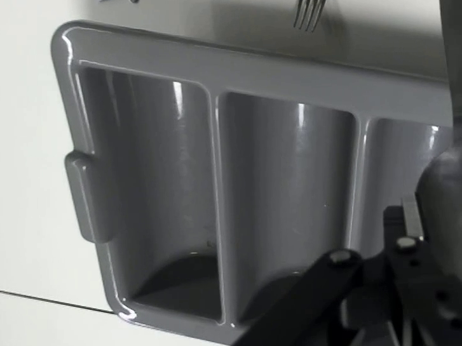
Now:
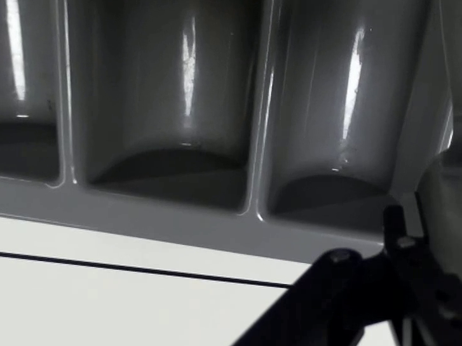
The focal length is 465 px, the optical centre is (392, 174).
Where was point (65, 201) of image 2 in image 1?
[225, 330]
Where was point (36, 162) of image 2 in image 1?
[206, 299]
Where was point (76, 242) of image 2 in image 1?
hidden
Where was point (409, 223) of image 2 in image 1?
on the gripper
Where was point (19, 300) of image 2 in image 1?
out of view
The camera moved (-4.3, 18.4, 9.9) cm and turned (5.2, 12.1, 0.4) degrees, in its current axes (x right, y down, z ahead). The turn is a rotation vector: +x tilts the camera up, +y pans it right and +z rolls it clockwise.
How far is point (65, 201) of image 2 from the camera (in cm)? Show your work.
Match in image 1: (225, 330)
Lens distortion: small
Without the rotation = (225, 330) rotated by (-5.2, -12.1, -0.4) degrees = (95, 401)
Shift in y = 401 - 201 = 200 px
Pixels from centre = 401 - 174 = 227 px
Depth = (focal length * move down - pixels from centre * move ahead) / shift = (465 * 18.4 - 227 * 9.9) / 200 = (8556 - 2247.3) / 200 = 6308.7 / 200 = 31.5 cm
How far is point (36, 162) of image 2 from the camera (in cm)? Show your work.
Match in image 1: (206, 299)
Lens distortion: small
Without the rotation = (206, 299) rotated by (-5.2, -12.1, -0.4) degrees = (72, 366)
Shift in y = 366 - 162 = 204 px
Pixels from centre = 366 - 174 = 192 px
Depth = (focal length * move down - pixels from centre * move ahead) / shift = (465 * 18.4 - 192 * 9.9) / 204 = (8556 - 1900.8) / 204 = 6655.2 / 204 = 32.6 cm
